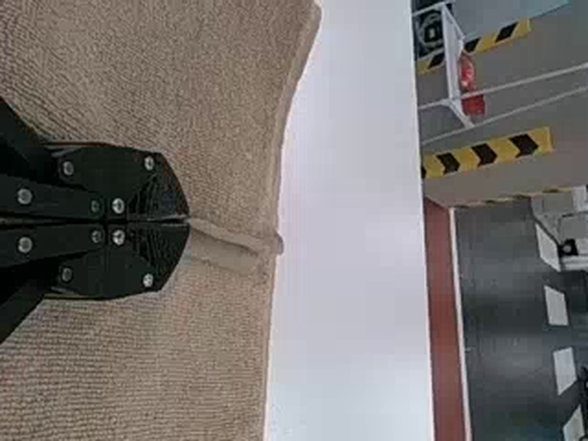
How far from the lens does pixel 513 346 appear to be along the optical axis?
3816 millimetres

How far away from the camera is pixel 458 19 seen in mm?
2182

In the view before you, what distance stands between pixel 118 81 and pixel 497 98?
2.152 m

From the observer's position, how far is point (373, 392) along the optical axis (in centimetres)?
34.3

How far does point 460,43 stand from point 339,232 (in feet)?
6.755

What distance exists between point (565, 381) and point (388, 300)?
268.25 inches

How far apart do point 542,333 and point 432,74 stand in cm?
429.8

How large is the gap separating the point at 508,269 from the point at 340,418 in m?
4.424

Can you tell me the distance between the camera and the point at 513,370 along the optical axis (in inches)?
145.37

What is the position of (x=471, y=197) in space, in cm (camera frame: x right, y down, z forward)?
(116.1, -15.0, 253.1)

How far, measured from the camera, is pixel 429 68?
7.406 feet

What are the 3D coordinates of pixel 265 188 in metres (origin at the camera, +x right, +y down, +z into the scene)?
(-0.018, -0.021, 0.263)

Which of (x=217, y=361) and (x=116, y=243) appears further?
(x=217, y=361)

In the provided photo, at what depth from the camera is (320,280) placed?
1.029 feet

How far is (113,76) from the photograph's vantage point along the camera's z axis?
0.656 feet

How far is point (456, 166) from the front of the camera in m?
2.081

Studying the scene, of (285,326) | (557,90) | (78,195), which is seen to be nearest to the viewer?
(78,195)

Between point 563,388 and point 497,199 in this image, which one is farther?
point 563,388

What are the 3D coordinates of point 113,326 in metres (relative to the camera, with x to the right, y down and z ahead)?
(-0.080, 0.047, 0.182)

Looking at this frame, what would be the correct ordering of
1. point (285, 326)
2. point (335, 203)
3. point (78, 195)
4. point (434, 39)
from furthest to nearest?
point (434, 39) > point (335, 203) > point (285, 326) > point (78, 195)

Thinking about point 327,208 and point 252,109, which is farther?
point 327,208

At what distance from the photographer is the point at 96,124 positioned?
0.606 feet

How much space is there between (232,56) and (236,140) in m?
0.055
